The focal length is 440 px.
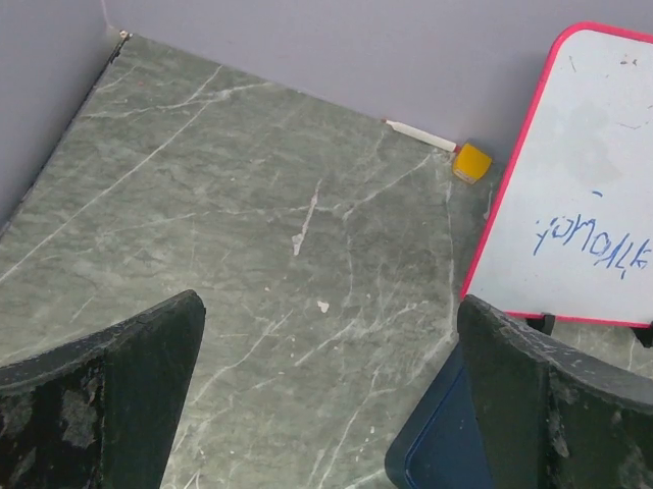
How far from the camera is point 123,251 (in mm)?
460

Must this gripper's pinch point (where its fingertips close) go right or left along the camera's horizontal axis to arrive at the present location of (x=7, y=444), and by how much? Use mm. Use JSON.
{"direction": "left", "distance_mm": 47}

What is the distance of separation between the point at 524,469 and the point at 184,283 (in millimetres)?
415

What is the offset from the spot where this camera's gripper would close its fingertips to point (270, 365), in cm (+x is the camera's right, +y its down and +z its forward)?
(-5.6, 10.4, 29.7)

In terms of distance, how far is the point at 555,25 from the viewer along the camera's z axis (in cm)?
42.9

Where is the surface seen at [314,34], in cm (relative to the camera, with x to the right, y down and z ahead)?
(-1.3, -24.2, 50.7)

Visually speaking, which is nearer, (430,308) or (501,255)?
(501,255)

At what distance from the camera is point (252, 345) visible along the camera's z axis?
1.476 feet

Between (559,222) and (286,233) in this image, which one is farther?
(286,233)

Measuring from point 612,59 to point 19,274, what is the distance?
0.57 meters

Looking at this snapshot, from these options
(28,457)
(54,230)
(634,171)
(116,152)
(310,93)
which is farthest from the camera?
(310,93)

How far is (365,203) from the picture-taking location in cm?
53.9

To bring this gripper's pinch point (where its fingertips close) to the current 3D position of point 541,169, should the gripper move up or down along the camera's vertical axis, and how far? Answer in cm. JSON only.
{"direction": "up", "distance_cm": 9.0}

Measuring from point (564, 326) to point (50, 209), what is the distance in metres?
0.60

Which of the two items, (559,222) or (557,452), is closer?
(557,452)

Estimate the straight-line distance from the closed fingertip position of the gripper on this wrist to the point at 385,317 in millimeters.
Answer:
352

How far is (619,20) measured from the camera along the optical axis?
406 millimetres

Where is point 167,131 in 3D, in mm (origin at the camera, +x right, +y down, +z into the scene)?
(-185, -132, 522)

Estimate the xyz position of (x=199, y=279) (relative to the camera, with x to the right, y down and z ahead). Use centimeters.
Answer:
(-13.2, 3.7, 46.5)

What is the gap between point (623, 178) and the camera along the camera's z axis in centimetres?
41.5

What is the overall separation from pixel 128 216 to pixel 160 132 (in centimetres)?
11.1

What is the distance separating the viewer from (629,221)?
0.44 meters

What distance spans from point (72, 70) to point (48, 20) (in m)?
0.07

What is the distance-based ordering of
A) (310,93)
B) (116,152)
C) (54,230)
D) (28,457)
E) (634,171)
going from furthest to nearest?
(310,93) > (116,152) > (54,230) > (634,171) > (28,457)

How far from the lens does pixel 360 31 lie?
1.602 feet

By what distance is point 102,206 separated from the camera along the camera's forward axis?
0.47 metres

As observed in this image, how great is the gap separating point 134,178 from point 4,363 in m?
0.21
